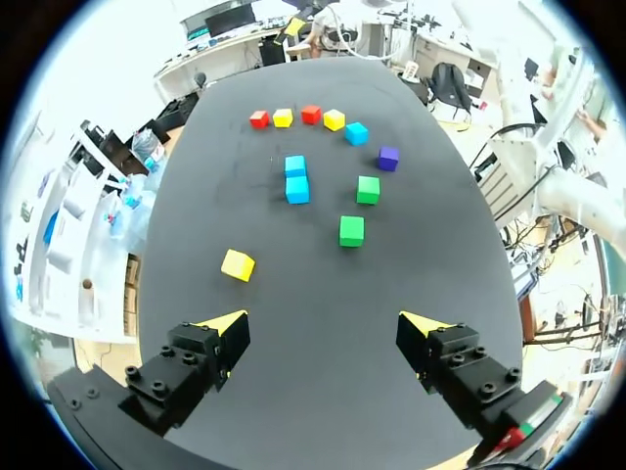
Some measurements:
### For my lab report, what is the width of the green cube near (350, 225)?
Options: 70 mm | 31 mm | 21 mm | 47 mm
31 mm

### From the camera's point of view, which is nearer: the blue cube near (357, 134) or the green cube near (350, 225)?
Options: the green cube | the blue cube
the green cube

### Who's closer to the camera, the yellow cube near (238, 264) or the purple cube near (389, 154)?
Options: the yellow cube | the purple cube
the yellow cube

